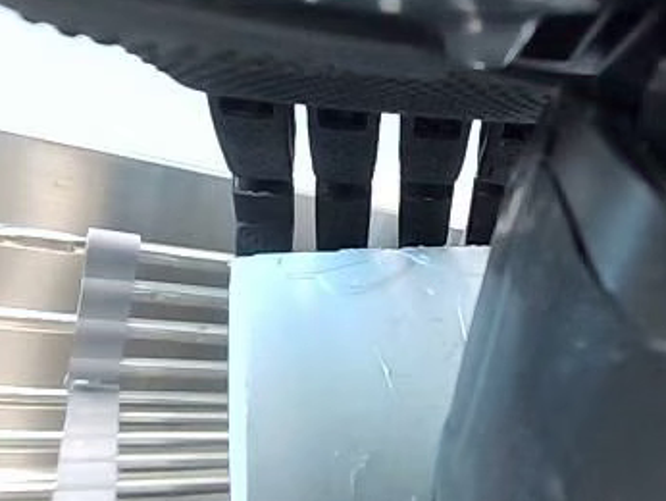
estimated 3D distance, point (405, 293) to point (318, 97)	3.9 centimetres
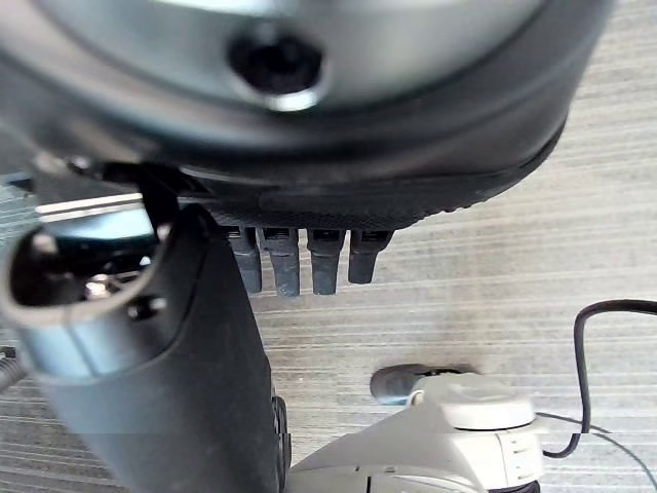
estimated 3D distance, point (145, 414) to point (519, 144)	8.7 centimetres
